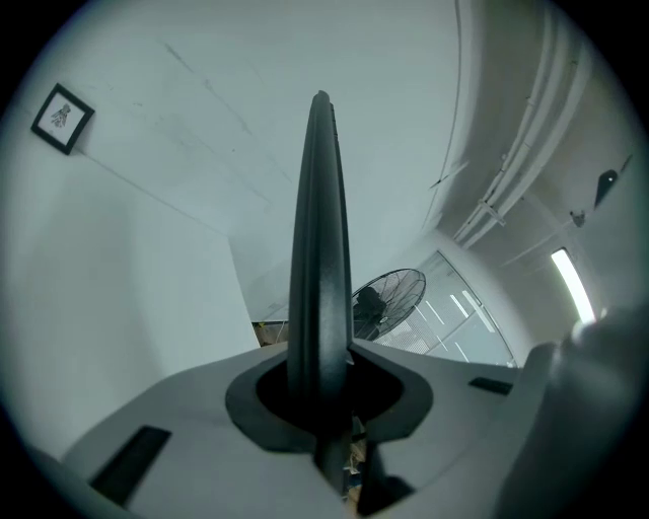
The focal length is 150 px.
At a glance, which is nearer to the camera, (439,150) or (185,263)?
(185,263)

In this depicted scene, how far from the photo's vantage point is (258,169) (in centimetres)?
41.4

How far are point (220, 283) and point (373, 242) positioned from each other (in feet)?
4.07

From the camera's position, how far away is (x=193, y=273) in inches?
12.19

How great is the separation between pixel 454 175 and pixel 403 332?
82.43 inches

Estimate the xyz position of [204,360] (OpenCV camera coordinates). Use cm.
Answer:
(-22.9, 19.1, 21.6)

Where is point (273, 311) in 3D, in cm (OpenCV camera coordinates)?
(-47.3, 47.5, 134.6)

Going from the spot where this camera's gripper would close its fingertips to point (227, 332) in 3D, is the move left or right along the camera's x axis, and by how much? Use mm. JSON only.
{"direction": "left", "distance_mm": 234}

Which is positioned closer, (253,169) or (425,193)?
(253,169)

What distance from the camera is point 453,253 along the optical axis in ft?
6.51

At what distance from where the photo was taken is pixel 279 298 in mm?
1199

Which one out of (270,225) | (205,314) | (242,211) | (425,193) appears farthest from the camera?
(425,193)

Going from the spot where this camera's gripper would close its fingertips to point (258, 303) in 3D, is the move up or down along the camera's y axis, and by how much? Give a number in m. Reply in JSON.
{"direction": "down", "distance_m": 0.267}

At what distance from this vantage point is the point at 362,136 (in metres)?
0.49

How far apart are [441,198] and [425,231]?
2.439ft

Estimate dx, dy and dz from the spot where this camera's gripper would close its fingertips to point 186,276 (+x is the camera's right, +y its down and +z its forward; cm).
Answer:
(-33.3, -1.7, 17.7)

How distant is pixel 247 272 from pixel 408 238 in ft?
6.19

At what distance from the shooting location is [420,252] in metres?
2.21

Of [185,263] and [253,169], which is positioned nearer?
[185,263]

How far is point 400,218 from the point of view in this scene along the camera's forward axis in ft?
4.07

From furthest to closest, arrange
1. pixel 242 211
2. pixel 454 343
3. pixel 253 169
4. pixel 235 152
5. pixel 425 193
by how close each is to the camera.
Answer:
pixel 454 343, pixel 425 193, pixel 242 211, pixel 253 169, pixel 235 152

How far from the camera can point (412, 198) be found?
106.7 cm

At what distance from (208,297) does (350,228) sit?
0.85 m

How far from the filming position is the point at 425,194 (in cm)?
112.6

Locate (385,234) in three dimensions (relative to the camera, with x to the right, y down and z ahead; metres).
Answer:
(0.570, -0.242, 1.346)

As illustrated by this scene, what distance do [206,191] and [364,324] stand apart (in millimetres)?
1170

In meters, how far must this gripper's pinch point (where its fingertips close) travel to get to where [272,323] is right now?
1.74
